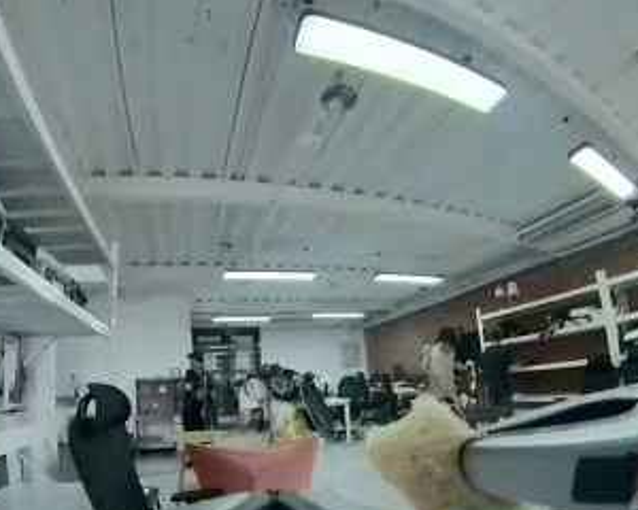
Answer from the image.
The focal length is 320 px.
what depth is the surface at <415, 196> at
3.494 m

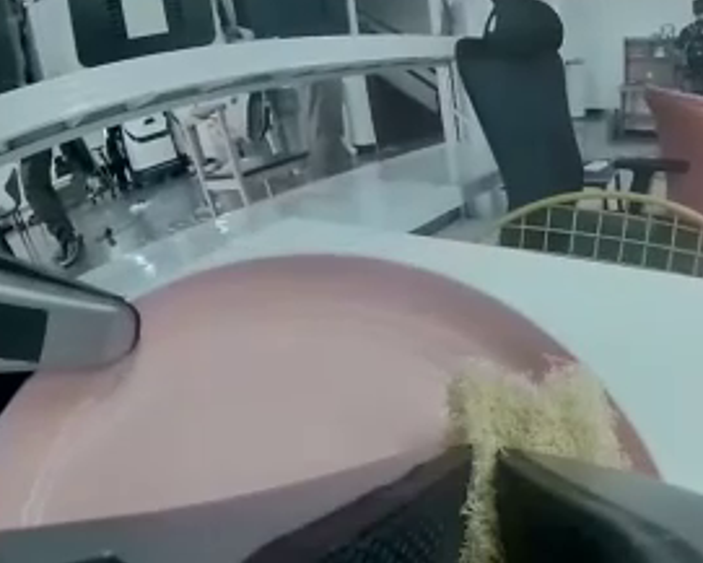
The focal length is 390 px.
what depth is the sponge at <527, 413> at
0.110 m

